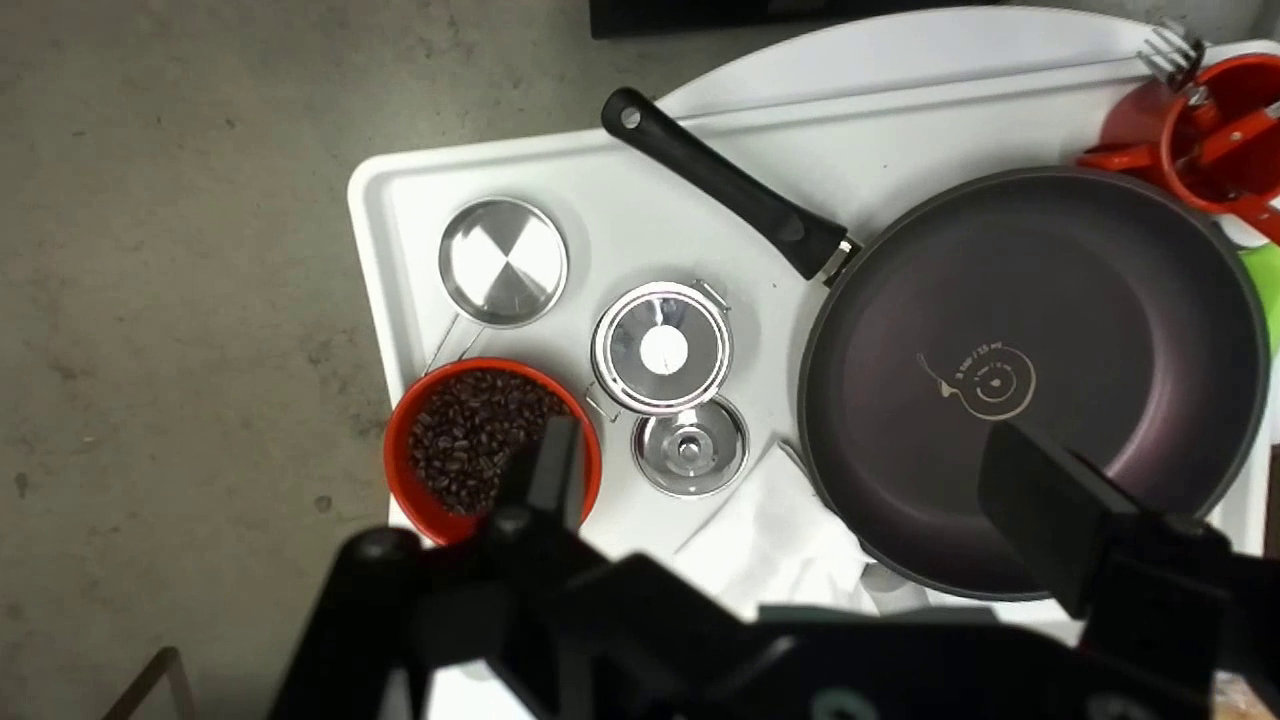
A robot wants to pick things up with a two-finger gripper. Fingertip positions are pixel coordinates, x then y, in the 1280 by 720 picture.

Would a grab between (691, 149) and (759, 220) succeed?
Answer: No

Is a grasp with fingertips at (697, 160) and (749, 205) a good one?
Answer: No

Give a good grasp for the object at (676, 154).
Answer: [[703, 212], [743, 153]]

